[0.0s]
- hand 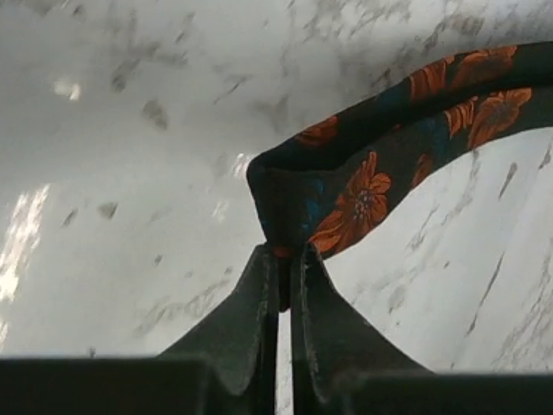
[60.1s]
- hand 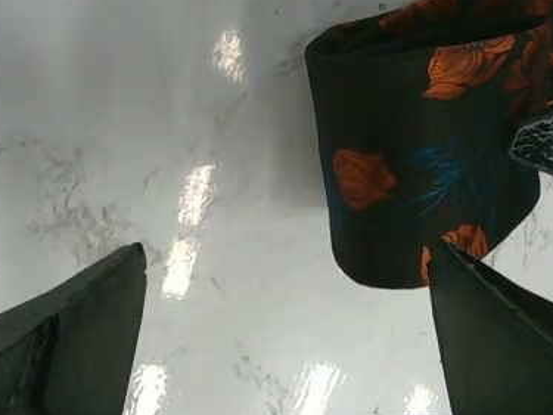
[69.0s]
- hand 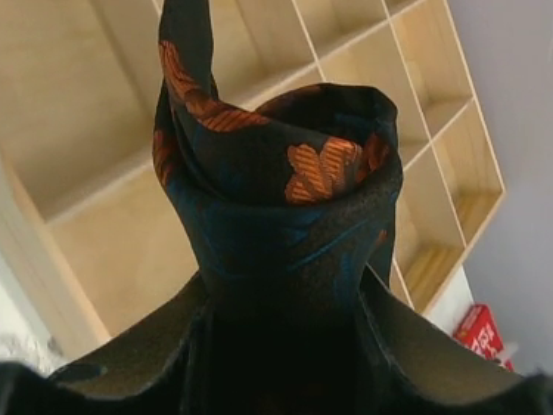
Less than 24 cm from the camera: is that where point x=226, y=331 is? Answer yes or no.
yes
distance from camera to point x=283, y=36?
roughly 39.0 cm
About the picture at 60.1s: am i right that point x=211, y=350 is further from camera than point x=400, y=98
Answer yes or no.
yes
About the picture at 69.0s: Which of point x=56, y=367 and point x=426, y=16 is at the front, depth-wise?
point x=56, y=367
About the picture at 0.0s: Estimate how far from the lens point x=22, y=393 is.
roughly 3.3 cm
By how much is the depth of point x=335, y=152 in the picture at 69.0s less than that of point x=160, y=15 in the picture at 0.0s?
7.4 cm
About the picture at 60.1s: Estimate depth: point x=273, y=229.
roughly 20.5 cm
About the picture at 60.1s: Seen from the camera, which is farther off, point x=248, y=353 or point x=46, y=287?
point x=248, y=353
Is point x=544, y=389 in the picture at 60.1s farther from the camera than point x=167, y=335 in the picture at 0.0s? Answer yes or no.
no
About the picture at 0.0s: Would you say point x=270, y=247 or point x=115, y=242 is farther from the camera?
point x=115, y=242
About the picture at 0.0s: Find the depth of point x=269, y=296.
roughly 10.5 cm
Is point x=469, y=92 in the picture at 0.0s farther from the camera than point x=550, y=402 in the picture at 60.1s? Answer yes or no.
yes
